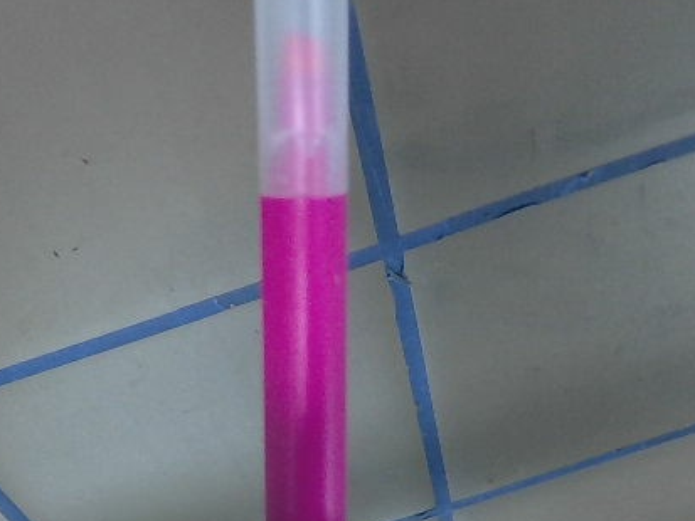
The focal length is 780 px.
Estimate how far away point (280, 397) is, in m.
0.144
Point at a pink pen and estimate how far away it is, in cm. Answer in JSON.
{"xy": [302, 7], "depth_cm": 13.3}
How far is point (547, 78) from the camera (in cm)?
31.6
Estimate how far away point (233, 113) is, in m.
0.303
